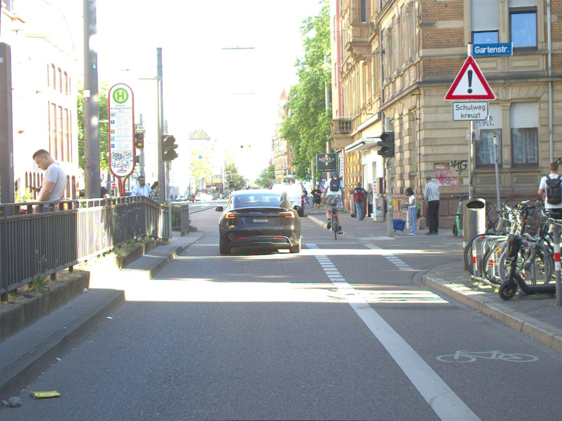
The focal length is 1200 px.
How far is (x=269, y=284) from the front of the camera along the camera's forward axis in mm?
19312

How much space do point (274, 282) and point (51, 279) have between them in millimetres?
7127

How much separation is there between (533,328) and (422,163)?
3012 cm

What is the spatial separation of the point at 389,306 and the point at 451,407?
7.28 metres

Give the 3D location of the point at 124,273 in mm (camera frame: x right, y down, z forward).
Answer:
(-2473, 990, 19094)

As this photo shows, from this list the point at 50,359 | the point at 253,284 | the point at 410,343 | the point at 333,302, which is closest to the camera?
the point at 50,359

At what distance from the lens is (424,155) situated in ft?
140

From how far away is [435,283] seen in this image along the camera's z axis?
65.5 feet

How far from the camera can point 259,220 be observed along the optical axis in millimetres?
26011

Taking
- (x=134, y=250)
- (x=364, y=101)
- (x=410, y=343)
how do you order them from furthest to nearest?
(x=364, y=101)
(x=134, y=250)
(x=410, y=343)

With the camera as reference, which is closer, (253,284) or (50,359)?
(50,359)

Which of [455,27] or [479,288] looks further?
[455,27]

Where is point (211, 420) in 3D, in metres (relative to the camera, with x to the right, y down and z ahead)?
(-0.47, 1.41, 8.10)

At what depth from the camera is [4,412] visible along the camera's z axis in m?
8.33

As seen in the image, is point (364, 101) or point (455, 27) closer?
point (455, 27)

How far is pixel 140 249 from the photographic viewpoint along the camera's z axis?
2176cm

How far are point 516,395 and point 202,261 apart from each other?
15920 millimetres

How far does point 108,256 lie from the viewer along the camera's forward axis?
735 inches

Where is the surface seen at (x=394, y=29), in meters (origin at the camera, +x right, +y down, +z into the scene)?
(4.68, -7.36, 49.34)

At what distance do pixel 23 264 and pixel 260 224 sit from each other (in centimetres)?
1405

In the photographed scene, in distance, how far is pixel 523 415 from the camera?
810cm

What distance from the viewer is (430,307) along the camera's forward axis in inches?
614

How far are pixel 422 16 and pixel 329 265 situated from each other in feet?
65.4
